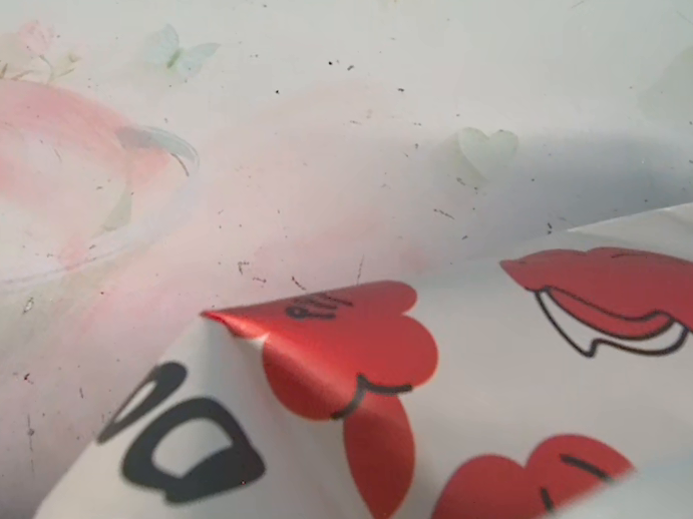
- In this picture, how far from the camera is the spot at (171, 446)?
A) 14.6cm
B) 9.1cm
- B) 9.1cm
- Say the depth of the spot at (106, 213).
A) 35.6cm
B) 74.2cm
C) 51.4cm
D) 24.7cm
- A) 35.6cm
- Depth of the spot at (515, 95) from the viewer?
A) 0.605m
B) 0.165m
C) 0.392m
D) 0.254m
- C) 0.392m
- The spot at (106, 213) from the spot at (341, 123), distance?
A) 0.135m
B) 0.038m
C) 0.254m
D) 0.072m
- A) 0.135m
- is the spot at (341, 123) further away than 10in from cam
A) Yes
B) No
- A) Yes
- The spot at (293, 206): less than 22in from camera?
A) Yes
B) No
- A) Yes
